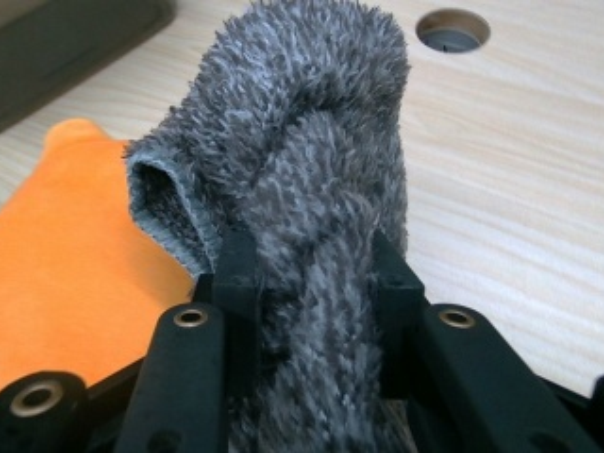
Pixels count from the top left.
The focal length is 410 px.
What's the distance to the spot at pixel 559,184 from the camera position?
Roughly 0.235 metres.
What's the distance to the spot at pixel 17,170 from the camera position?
Roughly 0.257 metres.
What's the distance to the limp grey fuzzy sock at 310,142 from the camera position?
Roughly 0.084 metres.
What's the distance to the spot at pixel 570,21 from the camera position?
Roughly 0.299 metres.
